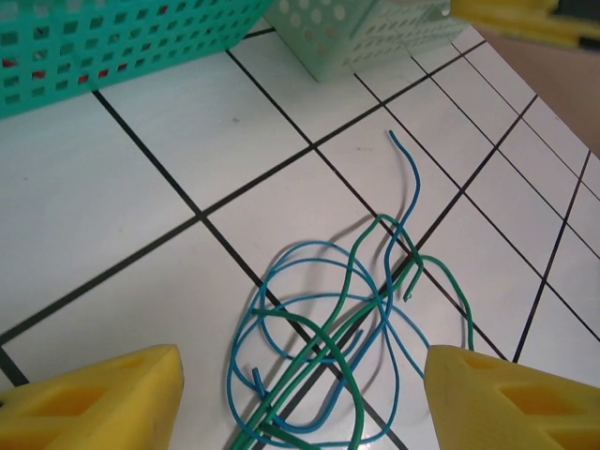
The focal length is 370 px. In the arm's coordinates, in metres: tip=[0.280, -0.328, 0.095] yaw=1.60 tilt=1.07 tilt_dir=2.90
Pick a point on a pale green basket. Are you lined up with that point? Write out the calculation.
Pale green basket: pixel (338, 37)
Going straight down, the gripper lands at: (214, 398)
Gap right in the picture ≈ 0.045 m
Gap up in the picture ≈ 0.225 m
Picture right, in the arm's axes = (cos(yaw), sin(yaw)) = (cos(1.60), sin(1.60)) = (-0.029, 1.000)
Picture up, in the arm's axes = (-sin(yaw), cos(yaw)) = (-1.000, -0.029)
Move = gap right * picture right + gap up * picture up = 0.045 * (-0.029, 1.000) + 0.225 * (-1.000, -0.029) = (-0.226, 0.038) m
New position = tip + move = (0.280, -0.328) + (-0.226, 0.038) = (0.054, -0.290) m
Distance to move = sqrt((-0.226)^2 + 0.038^2) = 0.229 m
Lined up (within 0.02 m)? 0.229 >= 0.02, so no
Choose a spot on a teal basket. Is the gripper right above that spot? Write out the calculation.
Teal basket: pixel (66, 49)
Going straight down, the gripper lands at: (214, 398)
Gap right in the picture ≈ -0.091 m
Gap up in the picture ≈ 0.120 m
Picture right, in the arm's axes = (cos(yaw), sin(yaw)) = (cos(1.60), sin(1.60)) = (-0.029, 1.000)
Picture up, in the arm's axes = (-sin(yaw), cos(yaw)) = (-1.000, -0.029)
Move = gap right * picture right + gap up * picture up = -0.091 * (-0.029, 1.000) + 0.120 * (-1.000, -0.029) = (-0.117, -0.094) m
New position = tip + move = (0.280, -0.328) + (-0.117, -0.094) = (0.163, -0.422) m
Distance to move = sqrt((-0.117)^2 + (-0.094)^2) = 0.150 m
Lined up (within 0.02 m)? 0.150 >= 0.02, so no
